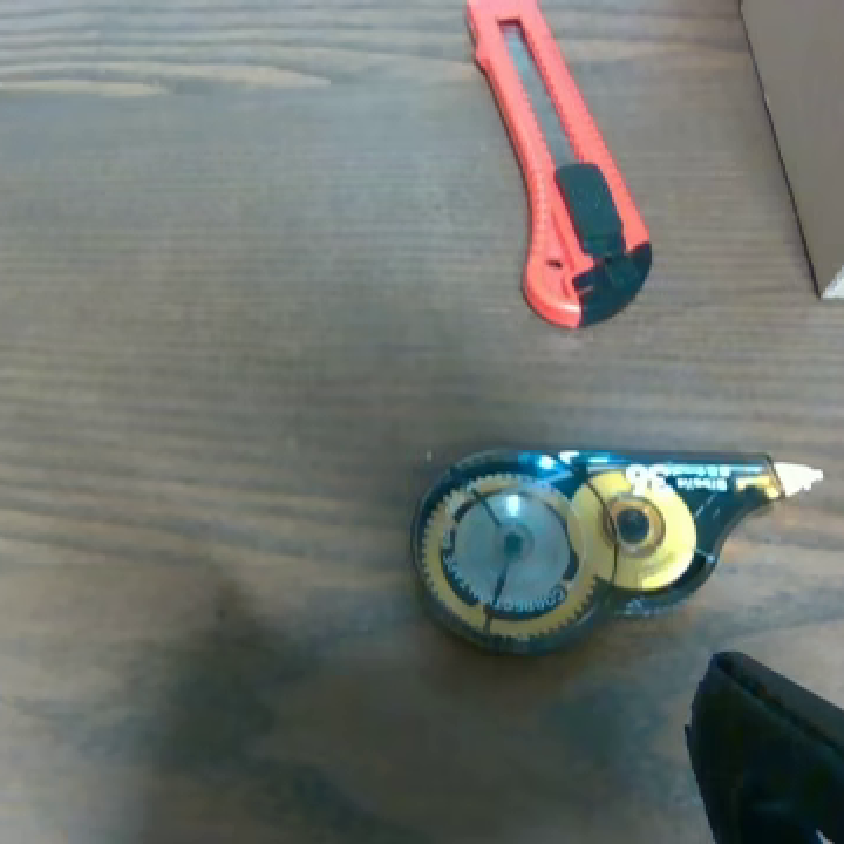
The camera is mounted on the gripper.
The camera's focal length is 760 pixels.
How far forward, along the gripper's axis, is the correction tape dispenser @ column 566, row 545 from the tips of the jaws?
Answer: 3.0 inches.
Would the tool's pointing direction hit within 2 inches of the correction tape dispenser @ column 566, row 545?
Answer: No.
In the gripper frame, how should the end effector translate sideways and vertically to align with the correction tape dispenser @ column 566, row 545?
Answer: Right by 2.1 inches and down by 1.3 inches.
